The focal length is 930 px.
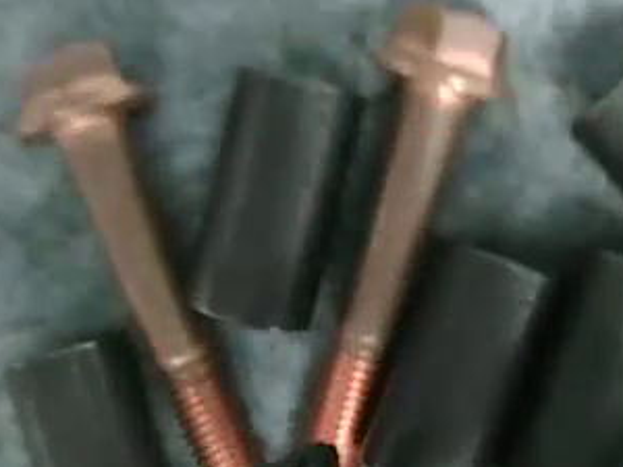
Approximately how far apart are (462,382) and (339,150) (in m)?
0.035

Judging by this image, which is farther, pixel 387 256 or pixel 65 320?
pixel 65 320

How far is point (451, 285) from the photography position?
12.1cm

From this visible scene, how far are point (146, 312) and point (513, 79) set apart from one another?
0.061 meters

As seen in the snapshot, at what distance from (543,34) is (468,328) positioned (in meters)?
0.043

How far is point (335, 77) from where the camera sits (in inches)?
5.38

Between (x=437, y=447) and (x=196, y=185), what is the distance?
0.173ft

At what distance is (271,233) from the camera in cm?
12.5

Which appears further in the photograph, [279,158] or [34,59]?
[34,59]

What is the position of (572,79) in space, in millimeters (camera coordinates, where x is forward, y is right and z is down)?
(129, 36, -21)

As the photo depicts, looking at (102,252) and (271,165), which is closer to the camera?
(271,165)

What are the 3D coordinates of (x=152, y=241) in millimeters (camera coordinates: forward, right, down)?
(134, -22, 1)

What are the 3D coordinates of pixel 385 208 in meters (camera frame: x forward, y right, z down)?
(0.126, 0.010, -0.003)

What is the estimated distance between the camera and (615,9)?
128 mm

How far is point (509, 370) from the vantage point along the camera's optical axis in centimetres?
11.9

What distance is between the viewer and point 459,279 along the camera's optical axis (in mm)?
121

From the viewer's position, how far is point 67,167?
0.479 ft

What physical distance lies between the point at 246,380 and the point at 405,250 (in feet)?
0.109

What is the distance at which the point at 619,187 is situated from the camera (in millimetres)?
121

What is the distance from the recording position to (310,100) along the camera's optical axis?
12.3 cm

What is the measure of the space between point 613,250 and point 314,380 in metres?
0.047
